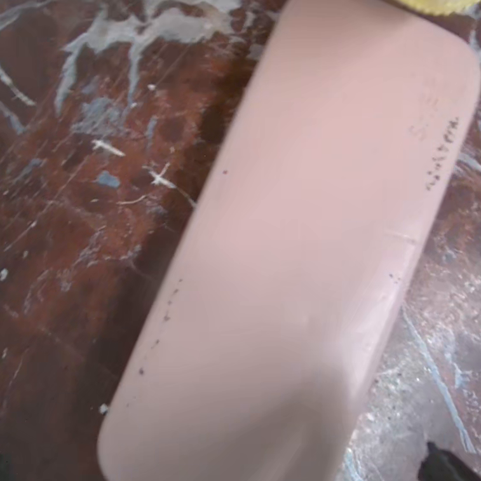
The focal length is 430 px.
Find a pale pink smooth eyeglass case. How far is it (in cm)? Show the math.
Pixel: (251, 368)
Endpoints: (187, 226), (397, 313)
Apparent span = √((397 − 187)² + (313 − 226)²) = 227 px
Physical span ≈ 6.7 cm
Depth = focal length × physical span ÷ apparent span = 430 × 6.7 ÷ 227 = 12.7 cm
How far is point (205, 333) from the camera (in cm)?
12.7
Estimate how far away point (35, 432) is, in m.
0.153
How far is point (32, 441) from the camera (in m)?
0.152
